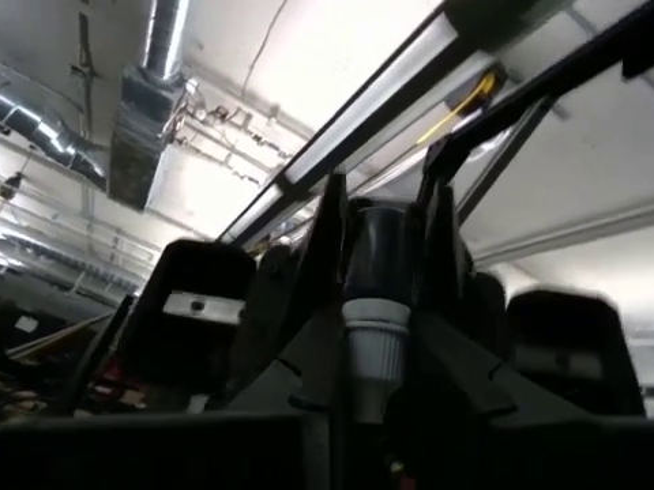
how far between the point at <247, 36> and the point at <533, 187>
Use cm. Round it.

187 centimeters

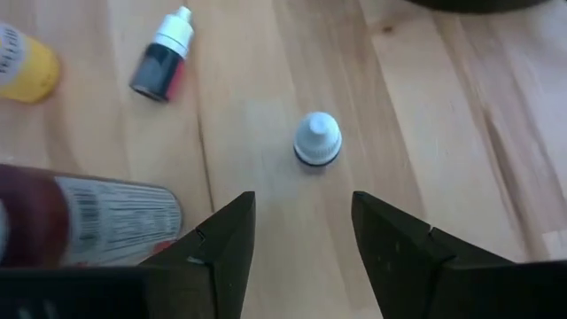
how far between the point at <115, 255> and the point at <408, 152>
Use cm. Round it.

12 centimeters

